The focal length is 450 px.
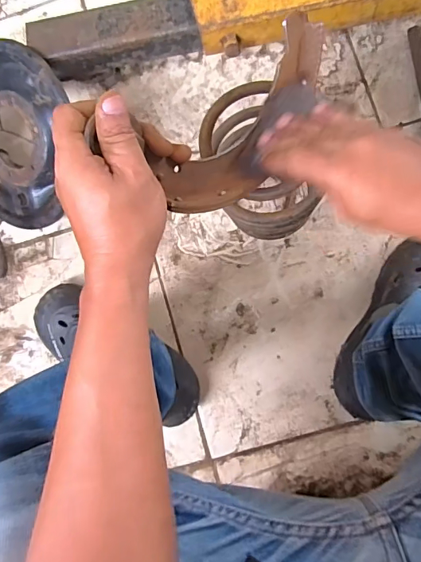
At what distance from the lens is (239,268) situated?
701mm

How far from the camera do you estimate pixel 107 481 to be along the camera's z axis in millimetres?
260

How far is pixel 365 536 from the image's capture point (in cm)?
35.5

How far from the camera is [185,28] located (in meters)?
0.54

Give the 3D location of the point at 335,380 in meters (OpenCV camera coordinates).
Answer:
(0.180, 0.139, 0.673)

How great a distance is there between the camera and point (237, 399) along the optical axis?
2.335 feet

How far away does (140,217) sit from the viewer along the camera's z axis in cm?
27.6

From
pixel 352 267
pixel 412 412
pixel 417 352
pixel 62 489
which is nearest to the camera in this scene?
pixel 62 489

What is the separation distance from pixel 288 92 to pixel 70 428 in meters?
0.31

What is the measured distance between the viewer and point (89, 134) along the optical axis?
0.910 feet

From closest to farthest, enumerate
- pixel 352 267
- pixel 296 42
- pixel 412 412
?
pixel 296 42 < pixel 412 412 < pixel 352 267

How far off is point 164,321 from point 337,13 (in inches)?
19.96

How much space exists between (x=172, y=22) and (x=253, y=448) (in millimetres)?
617

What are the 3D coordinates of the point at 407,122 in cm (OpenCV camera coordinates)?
(30.7, -24.7, 66.8)

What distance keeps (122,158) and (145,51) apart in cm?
39.0

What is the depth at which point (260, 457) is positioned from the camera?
0.71 m

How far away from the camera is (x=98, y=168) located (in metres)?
0.27

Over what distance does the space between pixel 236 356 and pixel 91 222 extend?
474mm

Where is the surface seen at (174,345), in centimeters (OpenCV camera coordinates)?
(-5.7, 9.6, 72.2)

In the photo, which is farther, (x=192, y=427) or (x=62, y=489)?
(x=192, y=427)

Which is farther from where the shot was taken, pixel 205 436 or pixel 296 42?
pixel 205 436

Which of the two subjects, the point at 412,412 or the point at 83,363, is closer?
the point at 83,363

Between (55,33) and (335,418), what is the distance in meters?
0.67
